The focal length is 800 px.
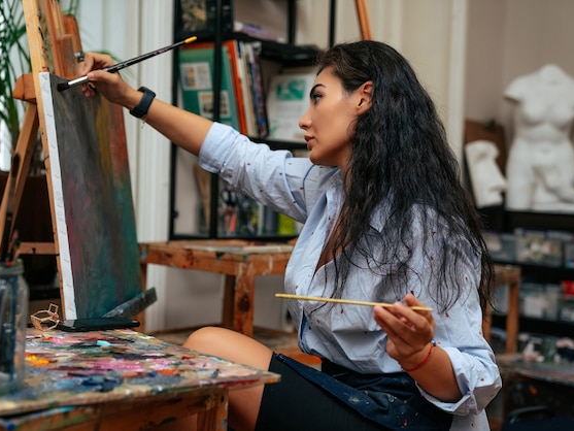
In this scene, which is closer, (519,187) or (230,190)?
(230,190)

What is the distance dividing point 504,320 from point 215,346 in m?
2.74

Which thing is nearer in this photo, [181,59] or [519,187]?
[181,59]

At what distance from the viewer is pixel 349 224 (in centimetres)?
142

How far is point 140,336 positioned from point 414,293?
0.45m

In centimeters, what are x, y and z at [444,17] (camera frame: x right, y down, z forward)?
(73, -92, 373)

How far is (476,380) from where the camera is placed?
125cm

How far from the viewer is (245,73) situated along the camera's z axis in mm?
2611

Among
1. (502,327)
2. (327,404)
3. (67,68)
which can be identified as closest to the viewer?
(327,404)

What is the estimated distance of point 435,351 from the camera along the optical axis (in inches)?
47.0

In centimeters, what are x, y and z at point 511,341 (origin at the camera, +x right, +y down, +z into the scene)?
(89, 50, 316)

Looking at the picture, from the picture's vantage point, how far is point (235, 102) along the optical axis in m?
2.61

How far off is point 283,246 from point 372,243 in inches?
36.9

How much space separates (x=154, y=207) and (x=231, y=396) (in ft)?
4.40

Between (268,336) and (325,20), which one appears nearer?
(268,336)

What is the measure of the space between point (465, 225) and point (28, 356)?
76 cm

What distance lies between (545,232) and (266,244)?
1.69 metres

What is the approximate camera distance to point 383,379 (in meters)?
1.37

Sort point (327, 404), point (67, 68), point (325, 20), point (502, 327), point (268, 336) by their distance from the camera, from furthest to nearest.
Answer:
point (502, 327)
point (325, 20)
point (268, 336)
point (67, 68)
point (327, 404)

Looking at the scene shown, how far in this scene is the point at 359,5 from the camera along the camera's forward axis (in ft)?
9.31

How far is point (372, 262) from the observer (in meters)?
1.39

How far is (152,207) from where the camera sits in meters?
2.60

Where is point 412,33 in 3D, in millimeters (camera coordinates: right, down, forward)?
(601, -870, 3833)
